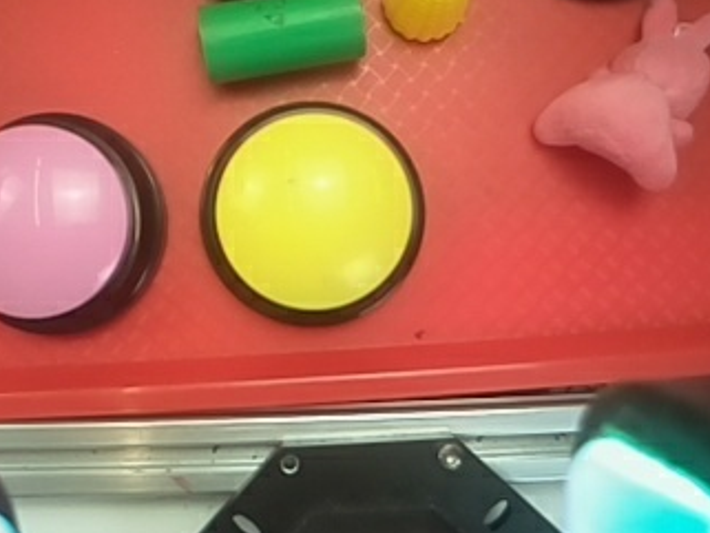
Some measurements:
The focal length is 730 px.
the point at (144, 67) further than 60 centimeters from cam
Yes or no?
No.
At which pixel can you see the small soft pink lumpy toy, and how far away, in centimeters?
(640, 105), 27 centimeters
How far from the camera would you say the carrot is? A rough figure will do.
Not found.
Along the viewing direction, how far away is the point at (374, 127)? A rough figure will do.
27 centimeters.
